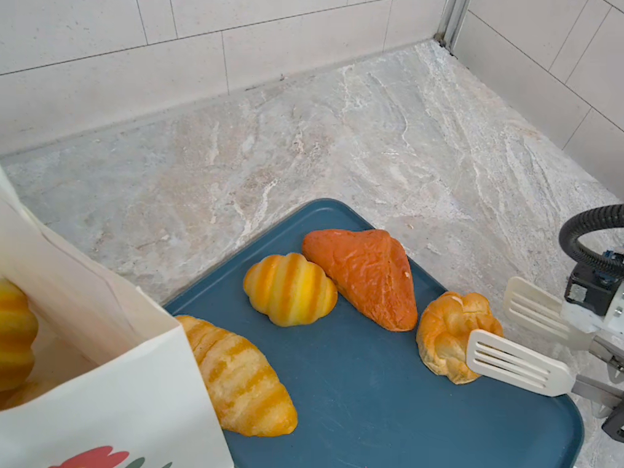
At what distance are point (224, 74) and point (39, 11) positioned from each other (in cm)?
21.7

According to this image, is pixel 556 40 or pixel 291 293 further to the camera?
pixel 556 40

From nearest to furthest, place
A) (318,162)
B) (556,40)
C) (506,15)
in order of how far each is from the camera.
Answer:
(318,162) < (556,40) < (506,15)

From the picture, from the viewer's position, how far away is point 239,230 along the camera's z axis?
0.491 meters

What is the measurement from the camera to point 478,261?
1.616ft

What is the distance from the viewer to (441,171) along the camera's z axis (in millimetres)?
582

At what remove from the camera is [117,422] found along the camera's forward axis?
0.478ft

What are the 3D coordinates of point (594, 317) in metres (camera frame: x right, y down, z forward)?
(0.208, 0.057, 0.271)

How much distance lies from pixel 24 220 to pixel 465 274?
431 mm

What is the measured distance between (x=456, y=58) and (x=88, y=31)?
1.911 feet

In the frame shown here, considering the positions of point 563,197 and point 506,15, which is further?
point 506,15

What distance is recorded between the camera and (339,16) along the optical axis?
68.2 centimetres

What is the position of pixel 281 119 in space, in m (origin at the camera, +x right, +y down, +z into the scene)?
(-0.039, -0.150, 0.614)

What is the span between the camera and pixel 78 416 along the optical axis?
0.429ft

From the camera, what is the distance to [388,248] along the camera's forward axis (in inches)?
16.99

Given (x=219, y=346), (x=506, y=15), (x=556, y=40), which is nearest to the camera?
(x=219, y=346)

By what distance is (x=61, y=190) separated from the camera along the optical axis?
504 mm

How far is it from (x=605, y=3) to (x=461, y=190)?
0.351 metres

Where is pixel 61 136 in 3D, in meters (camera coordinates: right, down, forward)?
(-0.301, -0.110, 0.568)

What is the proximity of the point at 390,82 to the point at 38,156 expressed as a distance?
0.498 m

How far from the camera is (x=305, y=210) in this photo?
50.5 centimetres

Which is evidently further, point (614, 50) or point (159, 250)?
point (614, 50)

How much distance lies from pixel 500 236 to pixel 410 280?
173 mm
